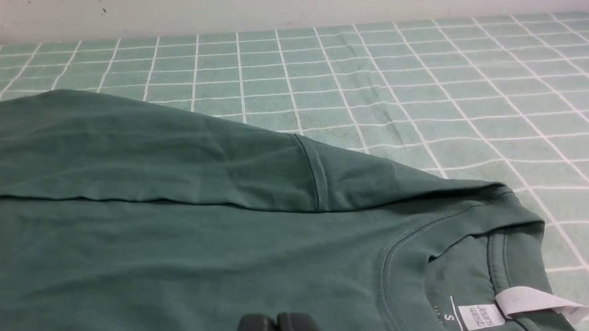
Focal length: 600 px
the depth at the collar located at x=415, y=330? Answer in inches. 12.2 inches
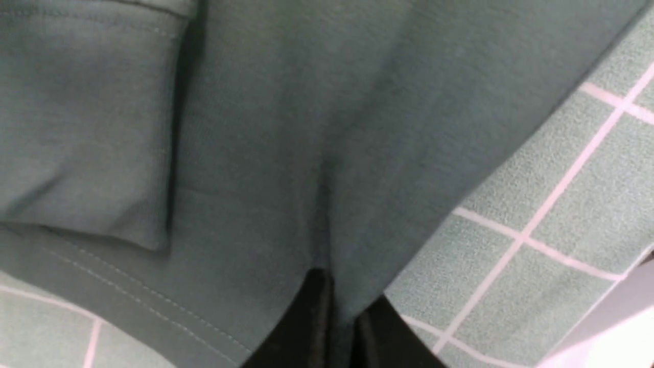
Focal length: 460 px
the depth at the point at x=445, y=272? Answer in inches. 6.3 inches
